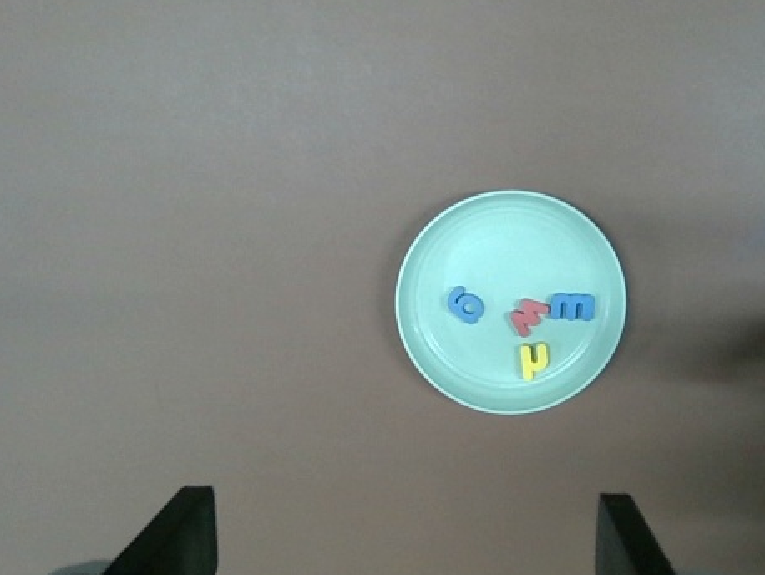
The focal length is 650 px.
<question>What side-to-side motion aligns the claw with the green plate at column 505, row 246?
[A] right by 2 inches
[B] left by 2 inches</question>
<answer>A</answer>
<question>Along the approach axis only, how far from the fingertips to the green plate at column 505, row 246?
[A] 10 inches
[B] 16 inches</question>
<answer>B</answer>
<question>Need the vertical delta between the gripper's pointing axis and the green plate at column 505, row 246 in tool coordinates.
[A] down by 2 inches
[B] up by 2 inches</question>
<answer>B</answer>
